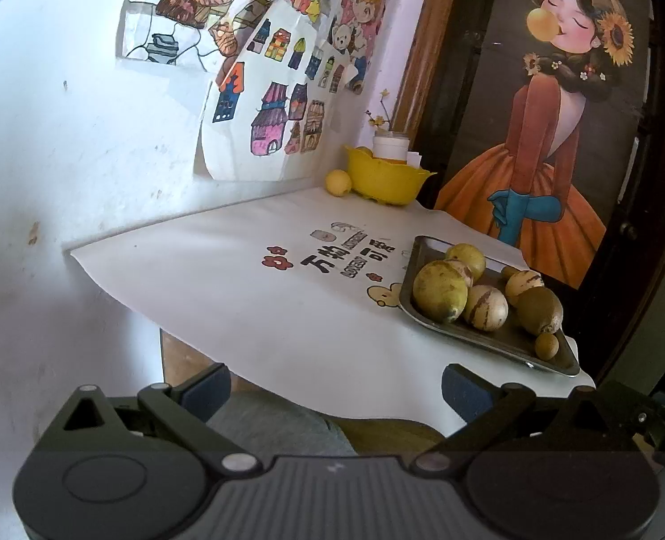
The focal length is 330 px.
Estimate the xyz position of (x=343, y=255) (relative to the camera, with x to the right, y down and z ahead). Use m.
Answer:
(0.013, -0.018, 0.391)

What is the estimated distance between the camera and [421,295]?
0.29 metres

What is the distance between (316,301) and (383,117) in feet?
2.21

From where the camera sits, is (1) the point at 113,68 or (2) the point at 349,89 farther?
(2) the point at 349,89

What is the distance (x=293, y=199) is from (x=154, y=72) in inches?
13.58

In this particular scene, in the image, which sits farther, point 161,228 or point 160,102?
point 161,228

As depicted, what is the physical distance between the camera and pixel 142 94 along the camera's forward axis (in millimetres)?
239

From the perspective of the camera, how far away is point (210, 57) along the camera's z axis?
28.9 cm

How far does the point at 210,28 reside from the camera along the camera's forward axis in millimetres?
265

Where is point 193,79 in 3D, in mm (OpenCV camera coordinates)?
(-146, -204, 286)

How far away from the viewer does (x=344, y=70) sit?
577 millimetres

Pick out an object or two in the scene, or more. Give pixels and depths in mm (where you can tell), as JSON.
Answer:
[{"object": "dark metal tray", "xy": [481, 336]}, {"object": "yellow bowl", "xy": [387, 176], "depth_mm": 670}, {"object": "white printed cloth", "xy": [262, 289], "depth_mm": 274}, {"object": "small yellow fruit", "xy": [338, 182], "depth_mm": 659}]

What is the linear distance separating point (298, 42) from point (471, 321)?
0.43 meters

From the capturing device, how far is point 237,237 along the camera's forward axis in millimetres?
352

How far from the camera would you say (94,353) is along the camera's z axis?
0.28 meters

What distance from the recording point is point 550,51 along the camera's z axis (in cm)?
71.3

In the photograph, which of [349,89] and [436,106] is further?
[436,106]

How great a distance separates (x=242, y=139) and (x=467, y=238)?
0.50 m
